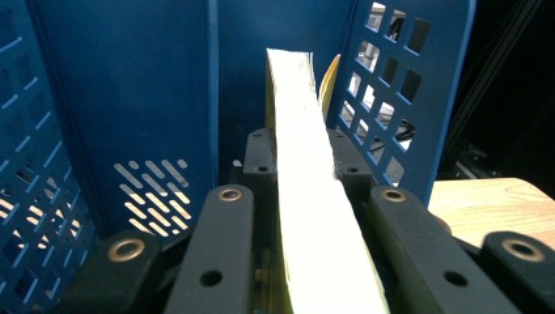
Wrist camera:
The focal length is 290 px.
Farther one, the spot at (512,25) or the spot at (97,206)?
The spot at (512,25)
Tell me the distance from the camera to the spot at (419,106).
11.3 centimetres
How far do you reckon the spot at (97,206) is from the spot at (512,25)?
156.6 centimetres
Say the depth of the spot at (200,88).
17.3 centimetres
